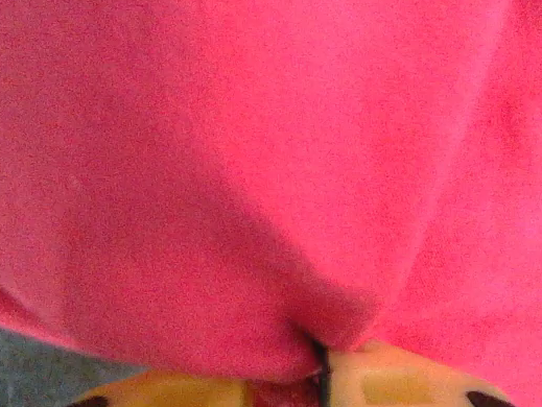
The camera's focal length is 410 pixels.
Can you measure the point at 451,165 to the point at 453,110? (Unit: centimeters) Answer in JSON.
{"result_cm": 1.4}
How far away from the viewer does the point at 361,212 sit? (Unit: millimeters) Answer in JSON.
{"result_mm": 87}
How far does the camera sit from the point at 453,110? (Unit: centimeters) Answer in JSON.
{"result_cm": 9.8}
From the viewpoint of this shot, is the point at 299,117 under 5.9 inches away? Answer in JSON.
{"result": true}
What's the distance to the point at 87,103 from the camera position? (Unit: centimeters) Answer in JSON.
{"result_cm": 7.0}
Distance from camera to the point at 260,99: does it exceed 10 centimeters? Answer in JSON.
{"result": false}
